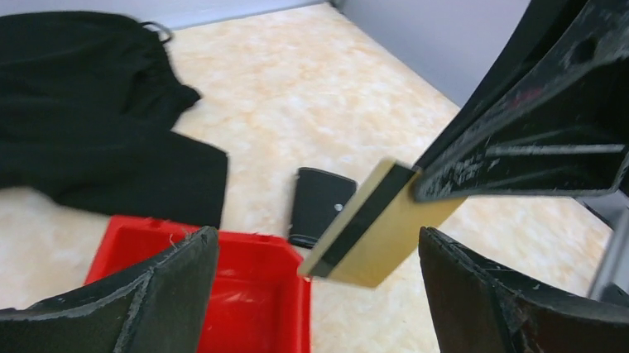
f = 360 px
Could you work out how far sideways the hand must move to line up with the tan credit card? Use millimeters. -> Right 27 mm
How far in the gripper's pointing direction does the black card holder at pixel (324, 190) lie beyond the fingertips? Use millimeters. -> Approximately 200 mm
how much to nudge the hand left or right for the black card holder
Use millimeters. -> Right 9 mm
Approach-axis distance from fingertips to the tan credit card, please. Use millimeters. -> Approximately 18 mm
